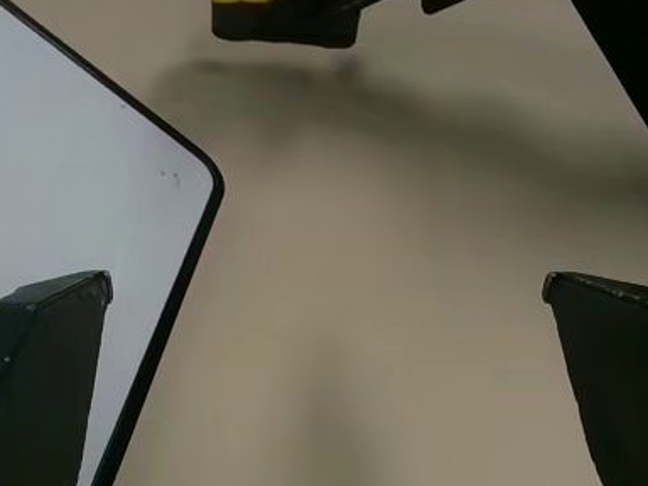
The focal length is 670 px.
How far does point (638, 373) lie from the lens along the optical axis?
8.1 centimetres

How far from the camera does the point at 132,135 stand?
20.3 cm

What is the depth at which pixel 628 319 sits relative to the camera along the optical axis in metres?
0.09

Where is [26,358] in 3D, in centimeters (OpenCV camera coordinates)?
(-3.1, 1.2, 6.8)

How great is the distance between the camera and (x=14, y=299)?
0.08 metres

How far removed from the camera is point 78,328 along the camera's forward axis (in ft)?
0.29

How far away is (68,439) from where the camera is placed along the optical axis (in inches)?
3.23

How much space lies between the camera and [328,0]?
0.28m

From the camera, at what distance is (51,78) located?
0.627 ft

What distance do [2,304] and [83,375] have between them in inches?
0.70

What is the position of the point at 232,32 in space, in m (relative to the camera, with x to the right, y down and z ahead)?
(-0.042, -0.096, 0.301)

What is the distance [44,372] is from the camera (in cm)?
7.3

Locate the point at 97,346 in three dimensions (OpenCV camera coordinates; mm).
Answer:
(-34, 16, 97)

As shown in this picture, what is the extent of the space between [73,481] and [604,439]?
70mm
